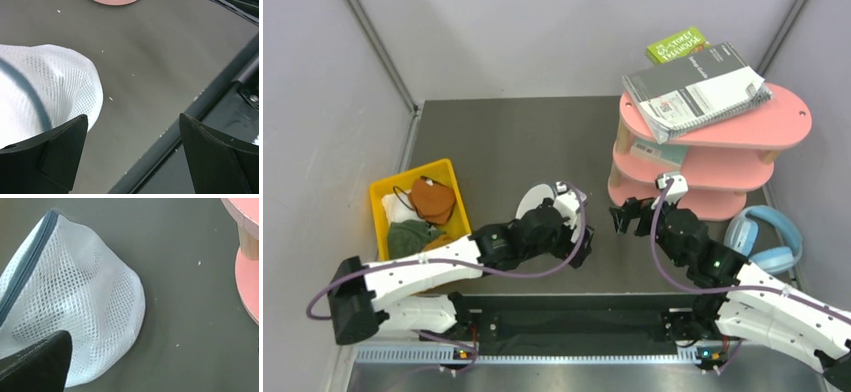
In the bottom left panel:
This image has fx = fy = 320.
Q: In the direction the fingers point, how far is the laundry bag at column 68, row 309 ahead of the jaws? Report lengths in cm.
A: approx. 9.9 centimeters
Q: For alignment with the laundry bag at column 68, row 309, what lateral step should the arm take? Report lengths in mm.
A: left 93 millimeters
